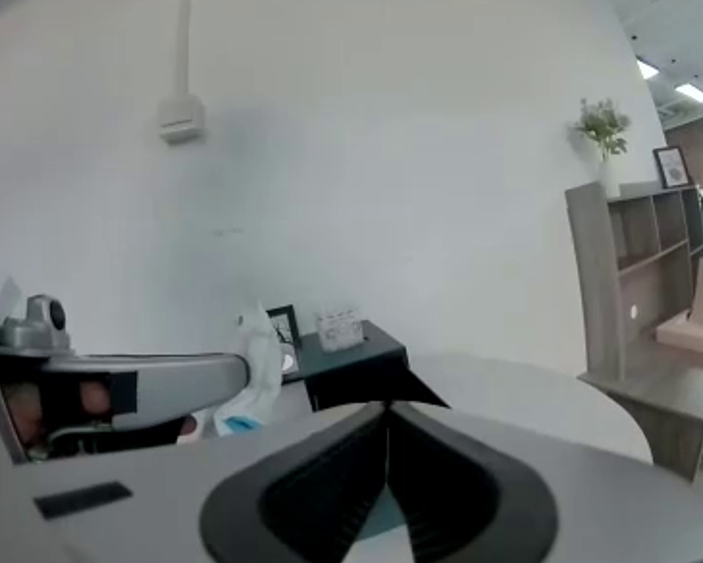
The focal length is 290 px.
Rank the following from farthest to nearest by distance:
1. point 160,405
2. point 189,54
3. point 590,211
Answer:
point 590,211 → point 189,54 → point 160,405

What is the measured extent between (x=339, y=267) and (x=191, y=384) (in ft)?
1.60

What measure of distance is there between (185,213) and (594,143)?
121.4cm

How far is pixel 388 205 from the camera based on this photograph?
2.051 feet

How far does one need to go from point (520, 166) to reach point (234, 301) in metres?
0.79

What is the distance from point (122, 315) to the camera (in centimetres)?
55.2

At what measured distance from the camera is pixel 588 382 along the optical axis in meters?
0.70

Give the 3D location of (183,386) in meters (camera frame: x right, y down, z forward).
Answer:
(-0.084, 0.053, 0.135)

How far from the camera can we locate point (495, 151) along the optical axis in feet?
2.16

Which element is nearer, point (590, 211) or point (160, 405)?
point (160, 405)

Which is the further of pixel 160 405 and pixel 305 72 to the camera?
pixel 305 72

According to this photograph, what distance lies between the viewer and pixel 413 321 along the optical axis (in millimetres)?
647

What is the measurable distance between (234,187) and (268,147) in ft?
0.37

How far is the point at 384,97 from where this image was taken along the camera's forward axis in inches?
23.95

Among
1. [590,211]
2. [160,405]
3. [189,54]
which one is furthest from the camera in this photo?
[590,211]

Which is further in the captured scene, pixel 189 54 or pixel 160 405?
pixel 189 54

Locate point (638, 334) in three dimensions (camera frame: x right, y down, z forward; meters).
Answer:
(1.058, 0.228, 0.787)

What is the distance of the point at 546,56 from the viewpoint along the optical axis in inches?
26.65

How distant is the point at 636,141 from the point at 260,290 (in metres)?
1.45

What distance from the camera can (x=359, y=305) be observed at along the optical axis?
627 millimetres

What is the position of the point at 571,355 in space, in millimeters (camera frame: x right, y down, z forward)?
(657, 241, 733)

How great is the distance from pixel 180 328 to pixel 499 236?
0.77 metres

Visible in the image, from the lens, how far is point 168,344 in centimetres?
57.0
